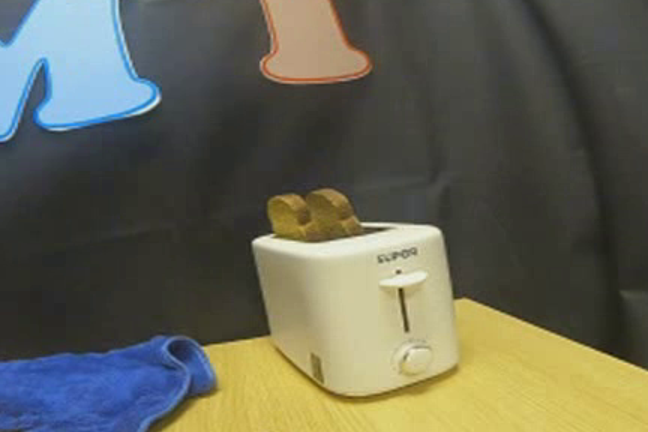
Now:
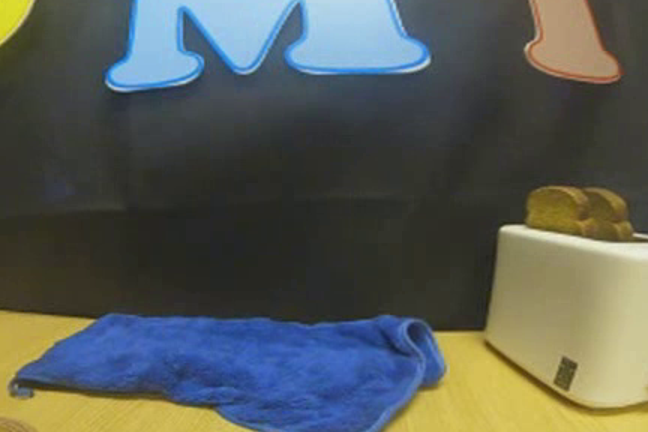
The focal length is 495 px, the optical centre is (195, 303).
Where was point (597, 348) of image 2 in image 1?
[330, 342]
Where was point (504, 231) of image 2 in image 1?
[255, 244]
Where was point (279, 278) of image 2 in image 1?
[74, 315]
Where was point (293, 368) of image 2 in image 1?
[79, 392]
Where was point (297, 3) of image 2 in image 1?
[42, 63]
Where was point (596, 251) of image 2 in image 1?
[301, 254]
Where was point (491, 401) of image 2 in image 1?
[258, 400]
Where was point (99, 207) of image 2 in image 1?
out of view
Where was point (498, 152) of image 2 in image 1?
[248, 166]
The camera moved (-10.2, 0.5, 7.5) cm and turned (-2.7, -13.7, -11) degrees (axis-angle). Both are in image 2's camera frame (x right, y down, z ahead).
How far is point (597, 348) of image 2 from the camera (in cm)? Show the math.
In image 1: (330, 342)
Lens distortion: too large to triangulate
Depth ≈ 26.2 cm
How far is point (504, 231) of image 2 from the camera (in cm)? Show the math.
In image 1: (255, 244)
Lens distortion: too large to triangulate
Depth ≈ 41.9 cm
